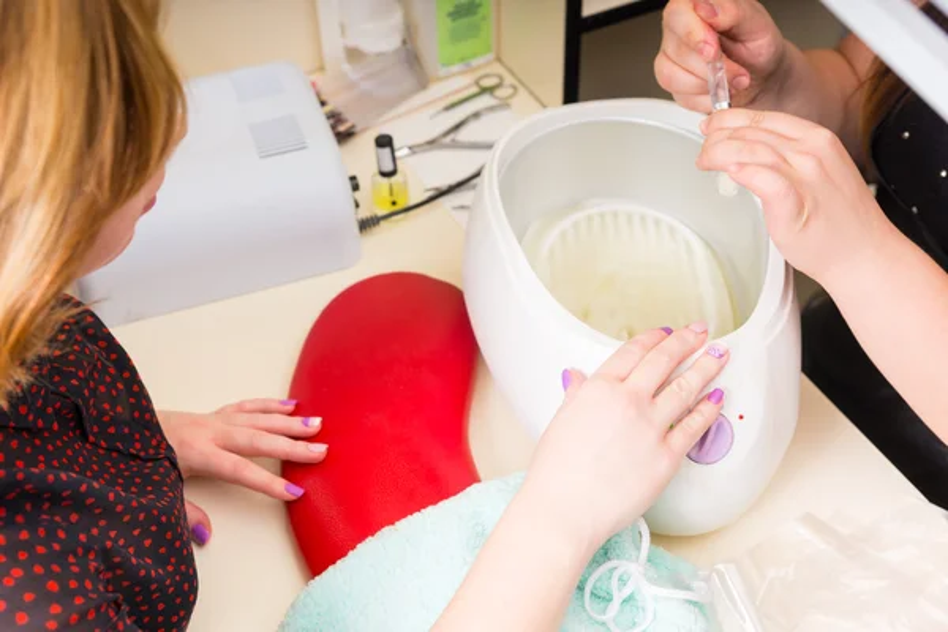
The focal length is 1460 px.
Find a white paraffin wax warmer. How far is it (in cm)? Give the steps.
Position in the image: (626, 274)
Edges: (522, 125), (768, 479)
Span in the image = √((768 − 522)² + (479 − 125)²) = 431 px
Real span ≈ 31.7 cm
Distance = focal length × real span / span in the image = 1460 × 31.7 / 431 = 107.4 cm
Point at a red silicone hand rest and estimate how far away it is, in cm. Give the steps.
Position in the image: (381, 410)
Edges: (318, 574), (419, 277)
Span in the image = √((419 − 318)² + (574 − 277)²) = 314 px
Real span ≈ 23.0 cm
Distance = focal length × real span / span in the image = 1460 × 23.0 / 314 = 106.9 cm
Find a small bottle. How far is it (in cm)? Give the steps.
Position in the image: (387, 179)
Edges: (383, 135), (391, 210)
Span in the image = √((391 − 383)² + (210 − 135)²) = 75 px
Real span ≈ 6.5 cm
Distance = focal length × real span / span in the image = 1460 × 6.5 / 75 = 126.5 cm
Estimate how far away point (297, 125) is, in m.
1.193
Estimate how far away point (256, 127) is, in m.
1.191
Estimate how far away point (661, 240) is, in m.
1.110
